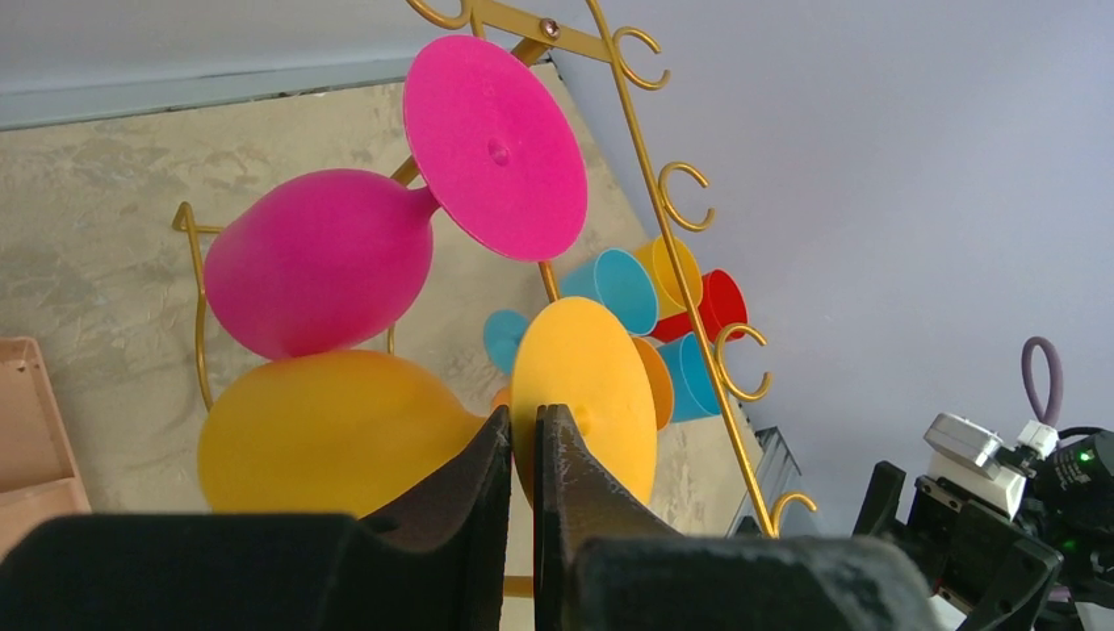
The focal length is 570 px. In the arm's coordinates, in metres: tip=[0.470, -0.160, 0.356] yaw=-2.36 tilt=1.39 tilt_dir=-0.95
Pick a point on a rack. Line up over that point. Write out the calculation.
Rack: at (543, 33)
Spot straight below the gripper: (213, 540)
Offset right in the image ≈ 0.002 m
Offset up in the image ≈ 0.167 m
Image right, in the arm's axes = (cos(yaw), sin(yaw)) = (cos(-2.36), sin(-2.36)) = (-0.710, -0.704)
Image up, in the arm's axes = (-sin(yaw), cos(yaw)) = (0.704, -0.710)
Move = offset right × image right + offset up × image up = 0.002 × (-0.710, -0.704) + 0.167 × (0.704, -0.710) = (0.116, -0.120) m
New position = tip + move = (0.470, -0.160) + (0.116, -0.120) = (0.586, -0.280) m
Distance to move = √(0.116² + (-0.120)²) = 0.167 m
Lined up to begin with (within 0.02 m)? 0.167 ≥ 0.02, so no
